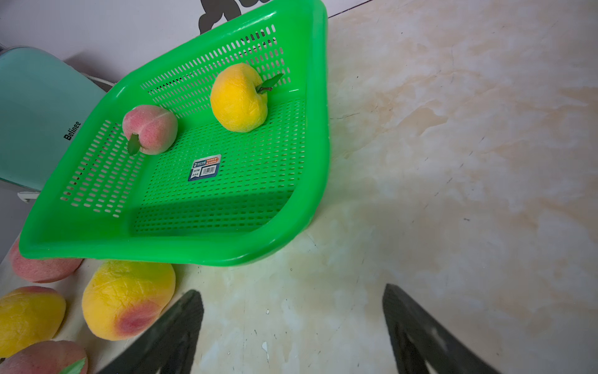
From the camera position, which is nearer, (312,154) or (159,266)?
(312,154)

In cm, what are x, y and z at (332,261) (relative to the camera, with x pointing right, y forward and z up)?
(3.6, 19.1, -6.8)

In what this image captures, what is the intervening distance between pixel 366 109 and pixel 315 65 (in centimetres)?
10.2

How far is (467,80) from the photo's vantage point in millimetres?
212

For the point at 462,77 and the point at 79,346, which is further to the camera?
the point at 79,346

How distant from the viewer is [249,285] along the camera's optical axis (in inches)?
8.40

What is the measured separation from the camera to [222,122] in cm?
28.4

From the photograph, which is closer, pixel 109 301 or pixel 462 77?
pixel 109 301

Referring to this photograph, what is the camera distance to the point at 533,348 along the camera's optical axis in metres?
0.127

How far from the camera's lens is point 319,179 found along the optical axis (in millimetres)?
124

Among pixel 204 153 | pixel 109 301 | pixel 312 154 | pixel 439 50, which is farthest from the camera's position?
pixel 204 153

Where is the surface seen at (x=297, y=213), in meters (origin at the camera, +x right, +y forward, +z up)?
(0.003, 0.118, -0.017)

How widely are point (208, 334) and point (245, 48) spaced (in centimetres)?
31.0

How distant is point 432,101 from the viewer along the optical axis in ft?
0.716

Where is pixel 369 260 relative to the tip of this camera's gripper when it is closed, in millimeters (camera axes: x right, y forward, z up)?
(65, 84, -12)

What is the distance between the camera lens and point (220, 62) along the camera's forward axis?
0.289 meters

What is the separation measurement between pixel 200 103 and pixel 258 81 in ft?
0.389

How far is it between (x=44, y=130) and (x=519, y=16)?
2.500 feet

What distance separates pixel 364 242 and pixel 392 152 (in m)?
0.090

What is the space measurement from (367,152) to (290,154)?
0.297ft

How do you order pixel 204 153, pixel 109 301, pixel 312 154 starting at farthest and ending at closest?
pixel 204 153, pixel 109 301, pixel 312 154

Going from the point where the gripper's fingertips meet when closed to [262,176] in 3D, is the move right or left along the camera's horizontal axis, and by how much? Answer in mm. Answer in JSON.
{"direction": "left", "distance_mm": 38}

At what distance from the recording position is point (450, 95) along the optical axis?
0.697 feet

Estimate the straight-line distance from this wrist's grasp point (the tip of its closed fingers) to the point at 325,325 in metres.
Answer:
0.102

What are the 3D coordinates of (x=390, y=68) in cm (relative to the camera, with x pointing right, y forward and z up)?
(12.1, 25.7, 12.9)

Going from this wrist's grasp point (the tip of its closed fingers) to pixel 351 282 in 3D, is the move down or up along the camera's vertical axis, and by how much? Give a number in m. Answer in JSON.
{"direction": "down", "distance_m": 0.029}

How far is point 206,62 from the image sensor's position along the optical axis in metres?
0.292
